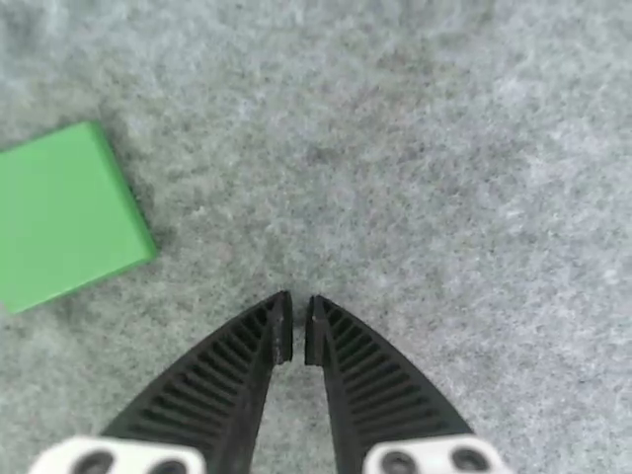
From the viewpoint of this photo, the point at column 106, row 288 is 0.117 m away.
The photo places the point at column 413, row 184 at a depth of 0.123 m.
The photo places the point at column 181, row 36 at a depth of 0.112 m.
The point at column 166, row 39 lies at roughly 0.112 m from the camera.
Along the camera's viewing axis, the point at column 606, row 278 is 0.133 m out.
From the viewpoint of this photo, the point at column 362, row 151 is 0.120 m away.
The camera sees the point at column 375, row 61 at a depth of 0.118 m.
